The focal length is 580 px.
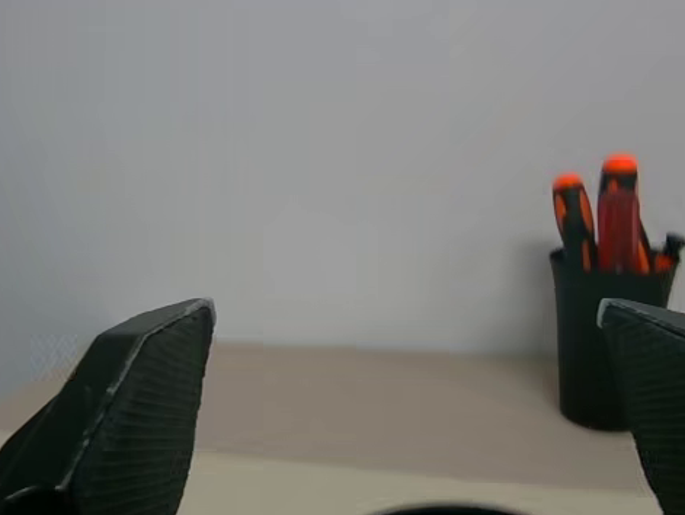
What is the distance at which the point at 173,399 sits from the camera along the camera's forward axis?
8.3cm

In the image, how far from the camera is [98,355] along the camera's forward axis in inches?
2.82

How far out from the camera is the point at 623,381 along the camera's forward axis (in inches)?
3.76

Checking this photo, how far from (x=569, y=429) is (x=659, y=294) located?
11.1 centimetres

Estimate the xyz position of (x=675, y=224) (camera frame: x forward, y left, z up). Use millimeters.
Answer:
(458, -270, 27)

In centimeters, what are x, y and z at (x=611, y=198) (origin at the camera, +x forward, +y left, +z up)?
(38.4, -18.2, 4.0)

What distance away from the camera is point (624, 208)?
380 millimetres

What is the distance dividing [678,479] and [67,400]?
8.0 cm

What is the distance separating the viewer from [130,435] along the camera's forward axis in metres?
0.067

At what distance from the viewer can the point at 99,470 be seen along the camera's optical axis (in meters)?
0.061

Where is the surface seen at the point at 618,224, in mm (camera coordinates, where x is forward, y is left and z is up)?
(378, -184, 22)

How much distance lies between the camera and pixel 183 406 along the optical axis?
0.087 m

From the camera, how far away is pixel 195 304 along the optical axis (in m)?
0.098

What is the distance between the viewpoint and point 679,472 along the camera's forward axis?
7.7cm
